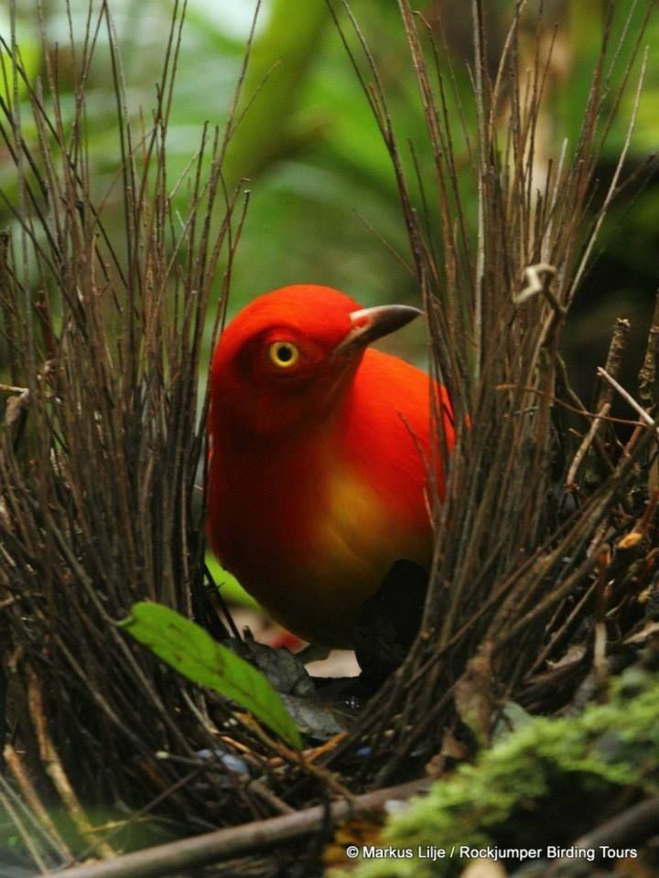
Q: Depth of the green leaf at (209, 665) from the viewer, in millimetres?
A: 490
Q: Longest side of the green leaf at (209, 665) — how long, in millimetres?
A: 57
